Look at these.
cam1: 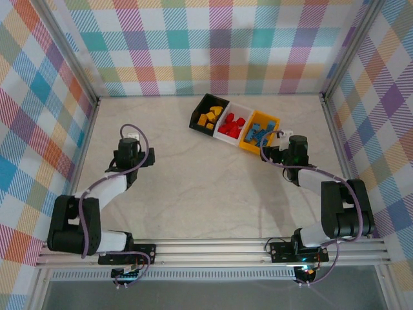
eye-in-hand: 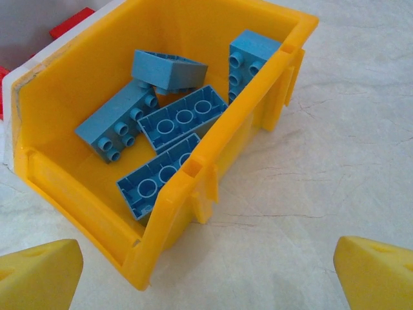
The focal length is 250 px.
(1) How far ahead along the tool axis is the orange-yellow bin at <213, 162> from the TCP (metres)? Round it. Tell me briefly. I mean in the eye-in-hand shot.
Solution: 0.03 metres more.
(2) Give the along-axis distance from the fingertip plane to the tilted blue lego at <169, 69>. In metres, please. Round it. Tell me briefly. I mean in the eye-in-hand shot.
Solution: 0.11 metres.
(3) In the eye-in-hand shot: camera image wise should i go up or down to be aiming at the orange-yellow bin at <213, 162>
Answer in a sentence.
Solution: It's up.
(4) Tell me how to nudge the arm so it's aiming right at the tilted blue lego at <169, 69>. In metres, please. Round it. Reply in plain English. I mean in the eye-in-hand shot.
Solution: Needs 0.02 metres to the left and 0.05 metres up to point at the tilted blue lego at <169, 69>.
